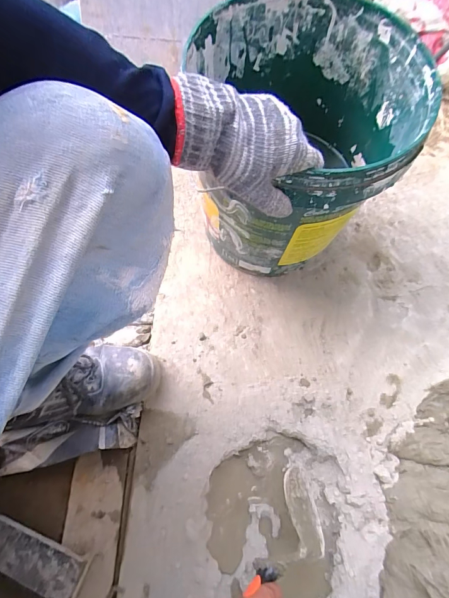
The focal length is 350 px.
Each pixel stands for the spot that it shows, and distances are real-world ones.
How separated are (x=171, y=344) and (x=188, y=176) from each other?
347 mm

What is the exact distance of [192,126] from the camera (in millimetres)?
307

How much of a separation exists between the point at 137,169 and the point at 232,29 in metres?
0.395

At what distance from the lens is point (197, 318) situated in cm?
63.7

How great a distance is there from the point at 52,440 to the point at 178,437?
0.630ft

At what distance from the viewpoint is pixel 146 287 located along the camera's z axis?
0.821 feet

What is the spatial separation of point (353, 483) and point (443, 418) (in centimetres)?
17.0

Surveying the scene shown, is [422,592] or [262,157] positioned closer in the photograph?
[262,157]

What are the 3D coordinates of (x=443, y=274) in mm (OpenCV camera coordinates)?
(415, -47, 684)

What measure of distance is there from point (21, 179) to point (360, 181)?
32.8 centimetres

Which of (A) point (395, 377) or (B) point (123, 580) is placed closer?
(B) point (123, 580)

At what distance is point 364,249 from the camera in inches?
27.63

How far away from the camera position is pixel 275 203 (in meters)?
0.370

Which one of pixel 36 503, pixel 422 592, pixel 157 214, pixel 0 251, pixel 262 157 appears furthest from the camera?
pixel 36 503

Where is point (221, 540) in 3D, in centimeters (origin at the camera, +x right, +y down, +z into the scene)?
(-0.5, 34.1, 49.5)

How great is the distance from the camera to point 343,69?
0.530 metres

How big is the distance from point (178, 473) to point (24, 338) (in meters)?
0.424

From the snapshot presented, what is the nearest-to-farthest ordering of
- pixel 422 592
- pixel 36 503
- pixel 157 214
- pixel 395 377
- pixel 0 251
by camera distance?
pixel 0 251
pixel 157 214
pixel 422 592
pixel 36 503
pixel 395 377

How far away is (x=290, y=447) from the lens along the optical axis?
1.807 feet

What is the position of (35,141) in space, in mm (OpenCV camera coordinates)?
(-96, -80, 177)

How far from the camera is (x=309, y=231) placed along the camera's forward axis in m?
0.501

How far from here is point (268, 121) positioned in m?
0.334

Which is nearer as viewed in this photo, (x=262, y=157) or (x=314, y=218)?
(x=262, y=157)
